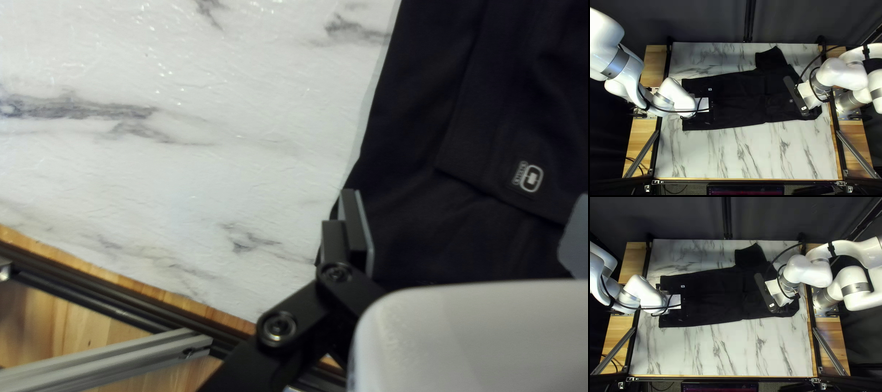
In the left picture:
Check whether the width of the logo @ (531,177) is under 3.6 centimeters. True or false?
True
